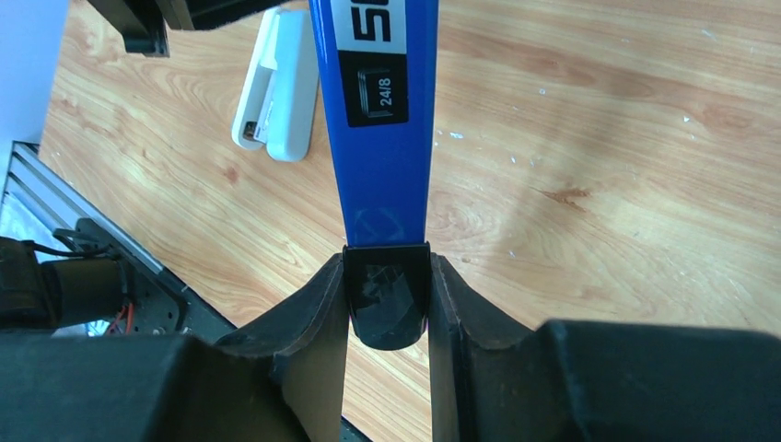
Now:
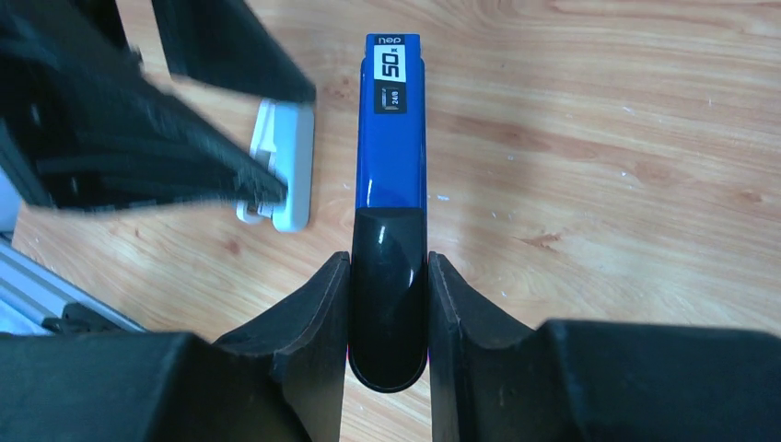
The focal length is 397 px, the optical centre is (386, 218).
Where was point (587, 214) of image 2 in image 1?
[628, 167]
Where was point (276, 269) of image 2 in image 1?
[271, 201]
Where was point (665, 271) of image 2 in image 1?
[720, 247]
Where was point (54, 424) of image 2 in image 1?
on the gripper
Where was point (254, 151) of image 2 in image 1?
[254, 67]
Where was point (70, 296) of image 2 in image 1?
[83, 211]
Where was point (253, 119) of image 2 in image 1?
[256, 32]
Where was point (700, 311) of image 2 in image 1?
[759, 302]
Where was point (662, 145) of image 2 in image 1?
[748, 84]
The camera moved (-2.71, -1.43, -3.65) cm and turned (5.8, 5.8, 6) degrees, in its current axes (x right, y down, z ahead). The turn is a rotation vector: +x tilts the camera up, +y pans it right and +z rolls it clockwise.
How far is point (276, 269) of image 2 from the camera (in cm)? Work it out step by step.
In image 1: (271, 201)
Lens distortion: small
Without the rotation = (271, 201) rotated by (-5.8, -5.8, -6) degrees = (227, 256)
Parallax in x = 227 - 276 = -49 px
Pixels from centre = 227 - 386 = -159 px
Depth = (focal length * move right - pixels from centre * move ahead) / parallax = (397 * (-2.71) - (-159) * (-3.65)) / (-49) = (-1075.87 - 580.35) / (-49) = -1656.22 / (-49) = 33.8 cm
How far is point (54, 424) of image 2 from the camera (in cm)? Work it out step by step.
In image 1: it moves with the camera, so can't triangulate
Depth by eye ~ 3.0 cm
